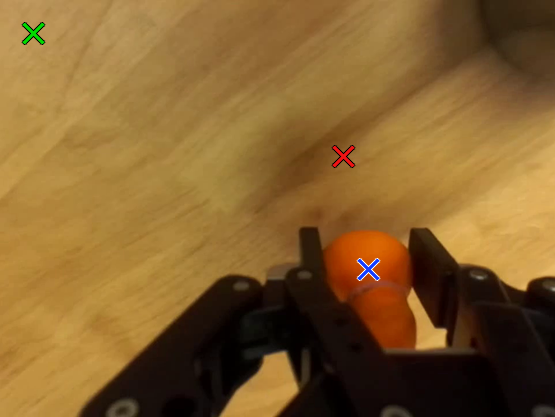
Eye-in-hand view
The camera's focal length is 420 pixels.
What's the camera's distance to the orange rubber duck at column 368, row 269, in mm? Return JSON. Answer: {"estimate_mm": 150}
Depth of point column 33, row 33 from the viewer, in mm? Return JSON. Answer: {"estimate_mm": 171}
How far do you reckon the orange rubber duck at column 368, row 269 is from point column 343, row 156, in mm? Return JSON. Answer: {"estimate_mm": 71}
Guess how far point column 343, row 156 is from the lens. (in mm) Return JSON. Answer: {"estimate_mm": 203}
